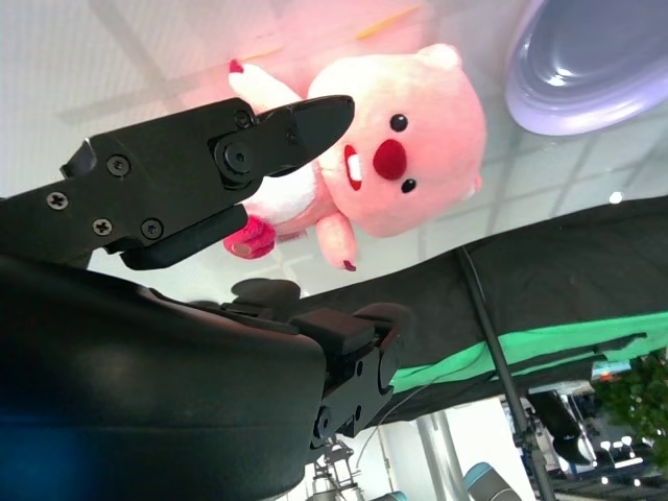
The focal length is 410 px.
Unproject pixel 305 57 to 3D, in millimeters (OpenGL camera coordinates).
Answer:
(-20, 123, -259)

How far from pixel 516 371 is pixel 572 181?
26.92 inches

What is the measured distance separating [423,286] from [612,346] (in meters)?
0.529

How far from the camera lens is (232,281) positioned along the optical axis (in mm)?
490

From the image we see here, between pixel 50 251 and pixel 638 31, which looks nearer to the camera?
pixel 50 251

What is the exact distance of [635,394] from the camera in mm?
3382

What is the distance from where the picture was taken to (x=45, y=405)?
5.0cm

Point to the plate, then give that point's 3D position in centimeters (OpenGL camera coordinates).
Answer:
(595, 62), at (20.3, 15.0, -31.9)

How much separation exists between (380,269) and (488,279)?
37.6cm

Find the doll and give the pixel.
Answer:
(401,158)

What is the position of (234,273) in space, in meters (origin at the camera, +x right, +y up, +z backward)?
(-0.118, -0.024, -0.475)

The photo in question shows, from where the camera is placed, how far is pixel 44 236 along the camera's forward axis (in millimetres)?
66

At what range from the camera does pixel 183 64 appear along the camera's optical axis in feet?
0.787

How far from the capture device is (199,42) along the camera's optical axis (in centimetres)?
23.1

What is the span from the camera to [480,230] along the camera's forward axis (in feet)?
1.813

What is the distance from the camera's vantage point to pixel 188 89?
255 millimetres

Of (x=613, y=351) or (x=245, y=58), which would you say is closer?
(x=245, y=58)

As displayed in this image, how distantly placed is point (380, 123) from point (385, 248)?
11.44 inches

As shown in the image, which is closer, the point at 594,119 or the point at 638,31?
the point at 638,31
